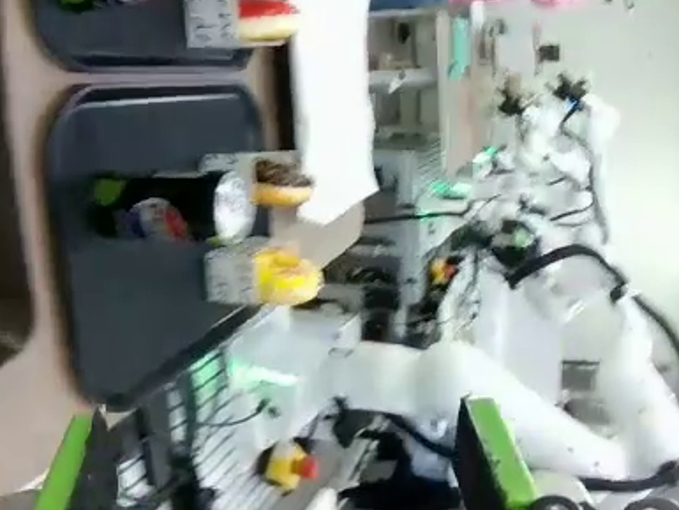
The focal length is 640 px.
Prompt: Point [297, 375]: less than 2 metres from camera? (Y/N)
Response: Y

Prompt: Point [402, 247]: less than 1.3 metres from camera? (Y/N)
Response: N

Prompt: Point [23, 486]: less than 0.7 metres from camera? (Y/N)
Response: Y

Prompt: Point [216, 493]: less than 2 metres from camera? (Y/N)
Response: Y

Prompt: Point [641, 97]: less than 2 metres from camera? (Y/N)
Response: N

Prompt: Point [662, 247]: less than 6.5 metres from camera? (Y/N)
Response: Y

